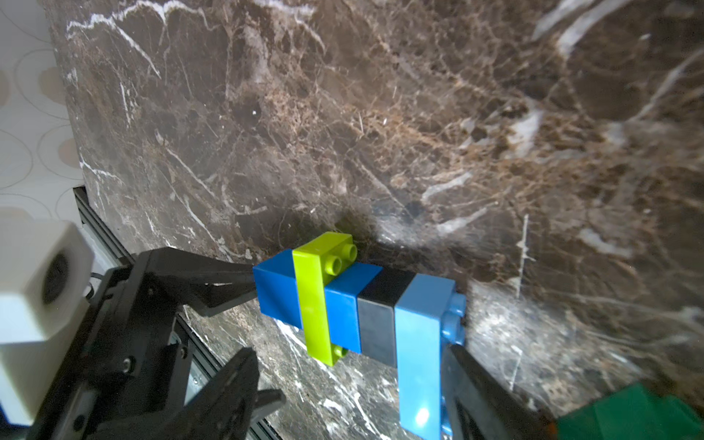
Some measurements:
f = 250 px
Question: i need the depth for the surface at (x=632, y=195)
a. 17 cm
b. 34 cm
c. 4 cm
d. 8 cm
Answer: d

Question: Depth-wise, which is further back, the surface at (x=639, y=335) or the surface at (x=230, y=84)?
a. the surface at (x=639, y=335)
b. the surface at (x=230, y=84)
Answer: b

Question: is the surface at (x=143, y=178) further away than 50 cm from cam
a. No
b. Yes
Answer: a

Question: Tell me which of the surface at (x=267, y=174) and the surface at (x=557, y=187) is more distant from the lens.
a. the surface at (x=557, y=187)
b. the surface at (x=267, y=174)
Answer: b

